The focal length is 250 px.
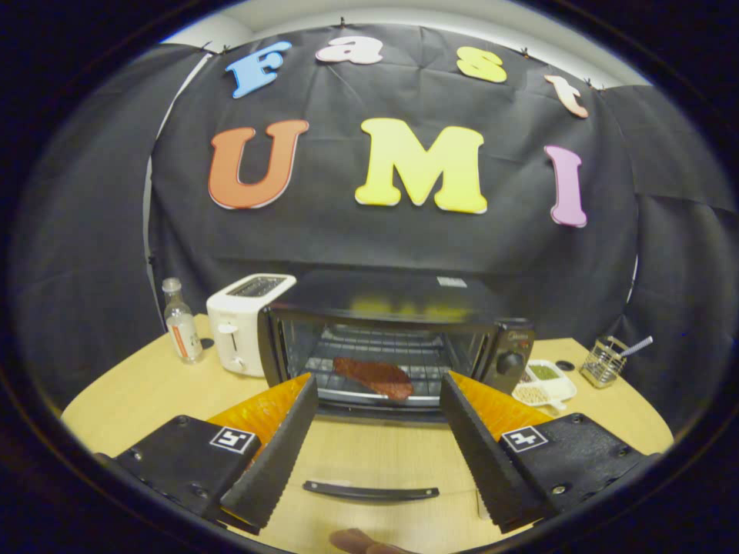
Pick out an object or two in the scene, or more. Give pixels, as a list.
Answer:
- wire rack (412,358)
- wooden table (135,400)

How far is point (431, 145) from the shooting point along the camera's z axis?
56.1cm

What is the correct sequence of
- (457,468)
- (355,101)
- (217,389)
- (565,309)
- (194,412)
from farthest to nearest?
(565,309)
(355,101)
(217,389)
(194,412)
(457,468)

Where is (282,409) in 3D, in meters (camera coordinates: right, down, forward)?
(-0.042, 0.071, 0.098)

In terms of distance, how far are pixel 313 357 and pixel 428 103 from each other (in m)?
0.781

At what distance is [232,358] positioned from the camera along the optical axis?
1.220 ft

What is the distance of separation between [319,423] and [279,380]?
0.322 feet

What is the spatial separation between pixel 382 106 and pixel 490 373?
29.34 inches

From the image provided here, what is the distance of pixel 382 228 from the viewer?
60.0cm

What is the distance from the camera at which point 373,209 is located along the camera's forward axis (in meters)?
0.593

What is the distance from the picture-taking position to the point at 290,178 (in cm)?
58.0

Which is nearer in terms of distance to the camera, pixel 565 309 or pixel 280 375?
pixel 280 375

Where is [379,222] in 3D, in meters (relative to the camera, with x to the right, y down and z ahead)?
(0.024, -0.151, 0.597)

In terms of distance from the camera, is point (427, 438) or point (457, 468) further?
point (427, 438)

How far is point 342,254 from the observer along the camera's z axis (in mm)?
611

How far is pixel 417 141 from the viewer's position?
0.560 metres

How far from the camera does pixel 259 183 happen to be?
581 mm

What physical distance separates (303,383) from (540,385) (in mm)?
445
